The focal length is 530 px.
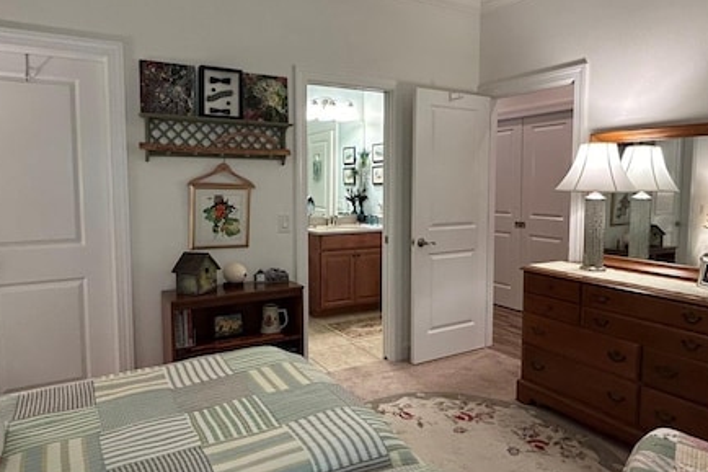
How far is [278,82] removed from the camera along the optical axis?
11.3 feet

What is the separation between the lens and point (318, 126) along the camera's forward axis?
265 inches

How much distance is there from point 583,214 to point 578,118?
0.63 meters

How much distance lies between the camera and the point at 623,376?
271 cm

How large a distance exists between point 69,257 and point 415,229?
2.29 m

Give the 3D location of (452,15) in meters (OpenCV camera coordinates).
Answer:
(0.75, -1.67, 4.14)

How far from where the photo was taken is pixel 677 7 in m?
3.00

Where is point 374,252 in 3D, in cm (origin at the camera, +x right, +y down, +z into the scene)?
(21, 18, 551)

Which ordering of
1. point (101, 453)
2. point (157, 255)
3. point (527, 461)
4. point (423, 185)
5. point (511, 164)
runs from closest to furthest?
point (101, 453), point (527, 461), point (157, 255), point (423, 185), point (511, 164)

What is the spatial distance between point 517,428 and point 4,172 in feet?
10.2

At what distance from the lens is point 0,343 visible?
2.78m

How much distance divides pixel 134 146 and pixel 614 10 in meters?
2.98

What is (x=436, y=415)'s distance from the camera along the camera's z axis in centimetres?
306

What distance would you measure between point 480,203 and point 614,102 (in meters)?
1.24

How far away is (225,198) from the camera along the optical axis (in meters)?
3.34

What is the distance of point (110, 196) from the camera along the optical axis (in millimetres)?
2987

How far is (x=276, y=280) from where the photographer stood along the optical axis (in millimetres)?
3425

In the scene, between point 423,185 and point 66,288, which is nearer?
point 66,288

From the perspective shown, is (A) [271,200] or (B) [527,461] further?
(A) [271,200]

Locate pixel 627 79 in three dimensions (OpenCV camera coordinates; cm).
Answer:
(163, -93, 325)

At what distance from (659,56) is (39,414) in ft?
11.4

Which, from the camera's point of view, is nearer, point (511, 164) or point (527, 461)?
point (527, 461)

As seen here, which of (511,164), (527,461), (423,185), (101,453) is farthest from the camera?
(511,164)
